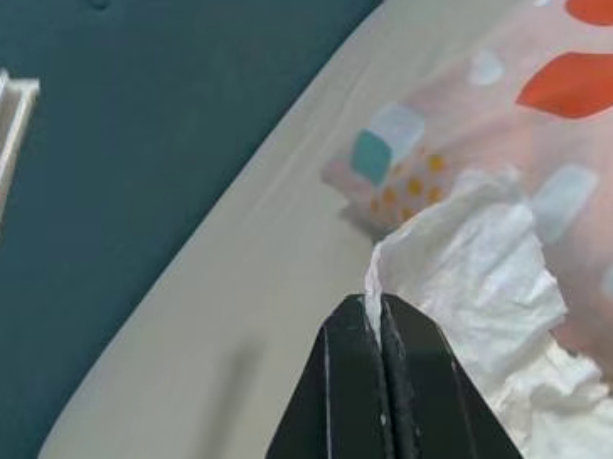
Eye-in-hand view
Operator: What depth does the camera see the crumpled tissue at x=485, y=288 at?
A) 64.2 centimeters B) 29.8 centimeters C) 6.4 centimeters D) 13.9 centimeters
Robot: D)
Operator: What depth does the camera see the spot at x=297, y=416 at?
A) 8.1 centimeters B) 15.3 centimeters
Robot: A)
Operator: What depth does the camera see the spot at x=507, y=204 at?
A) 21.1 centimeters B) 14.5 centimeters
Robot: B)
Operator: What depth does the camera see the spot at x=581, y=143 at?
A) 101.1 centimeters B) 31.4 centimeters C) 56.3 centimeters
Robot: B)
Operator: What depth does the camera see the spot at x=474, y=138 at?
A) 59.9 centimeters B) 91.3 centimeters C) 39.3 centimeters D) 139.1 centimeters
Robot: C)
